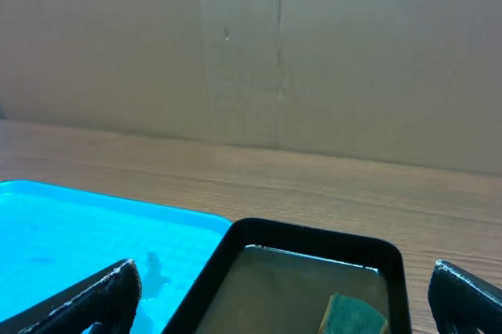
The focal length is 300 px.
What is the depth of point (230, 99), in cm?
63.1
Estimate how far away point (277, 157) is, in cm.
62.8
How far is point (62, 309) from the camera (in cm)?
6.4
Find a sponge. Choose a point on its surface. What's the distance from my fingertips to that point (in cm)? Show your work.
Where the fingertips would meet: pixel (282, 276), depth ≈ 9.5 cm
Sponge: pixel (354, 314), depth ≈ 25.6 cm
Ahead = object depth − fingertip depth = 25.6 − 9.5 = 16.1 cm
Right of the fingertips ≈ 6.1 cm
Down from the fingertips ≈ 9.3 cm
Total distance = √(ahead² + right² + down²) = √(16.1² + 6.1² + 9.3²) = 19.6 cm
